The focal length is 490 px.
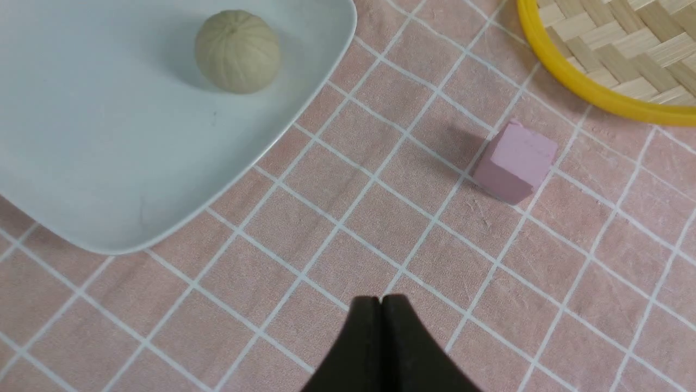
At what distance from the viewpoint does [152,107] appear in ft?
1.049

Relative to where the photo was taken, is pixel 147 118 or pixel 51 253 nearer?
pixel 51 253

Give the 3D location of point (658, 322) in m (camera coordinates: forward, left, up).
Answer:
(0.317, -0.192, -0.075)

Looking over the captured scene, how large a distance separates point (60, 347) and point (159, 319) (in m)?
0.053

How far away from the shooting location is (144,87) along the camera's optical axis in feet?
1.061

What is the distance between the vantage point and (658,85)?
0.350m

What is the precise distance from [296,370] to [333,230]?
8.7cm

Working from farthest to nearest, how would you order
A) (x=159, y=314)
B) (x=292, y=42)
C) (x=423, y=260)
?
(x=292, y=42), (x=423, y=260), (x=159, y=314)

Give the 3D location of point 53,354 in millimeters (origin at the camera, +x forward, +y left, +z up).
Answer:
(273, 168, -83)

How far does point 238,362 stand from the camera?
281 millimetres

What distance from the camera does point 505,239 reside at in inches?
12.76

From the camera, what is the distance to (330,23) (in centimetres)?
34.2

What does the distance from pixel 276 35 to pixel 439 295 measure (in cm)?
20.9

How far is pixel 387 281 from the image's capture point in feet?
1.006

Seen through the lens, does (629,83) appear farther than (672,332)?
Yes

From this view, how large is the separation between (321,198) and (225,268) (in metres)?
0.073

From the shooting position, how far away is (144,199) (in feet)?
0.987

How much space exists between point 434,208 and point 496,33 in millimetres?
151

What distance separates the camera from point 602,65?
36.3 cm

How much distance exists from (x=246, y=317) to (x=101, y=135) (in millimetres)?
146

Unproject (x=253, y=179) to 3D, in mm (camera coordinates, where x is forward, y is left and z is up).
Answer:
(317, 67, 16)

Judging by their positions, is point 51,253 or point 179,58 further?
point 179,58

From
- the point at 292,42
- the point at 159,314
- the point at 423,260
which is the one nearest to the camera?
the point at 159,314
